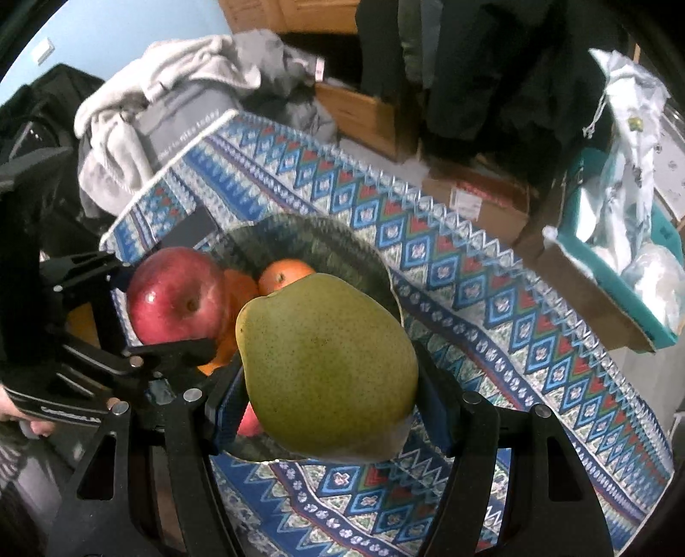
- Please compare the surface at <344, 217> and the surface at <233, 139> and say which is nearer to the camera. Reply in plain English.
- The surface at <344, 217> is closest.
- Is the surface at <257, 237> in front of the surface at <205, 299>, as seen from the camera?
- No
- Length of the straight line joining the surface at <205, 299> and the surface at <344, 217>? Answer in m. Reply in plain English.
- 0.199 m or so.
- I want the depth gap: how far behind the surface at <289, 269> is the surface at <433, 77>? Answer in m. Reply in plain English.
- Around 0.079 m deeper.
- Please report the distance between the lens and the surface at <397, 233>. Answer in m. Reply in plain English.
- I'd say 0.270 m.
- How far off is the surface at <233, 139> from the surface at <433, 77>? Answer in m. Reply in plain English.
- Looks like 0.346 m.
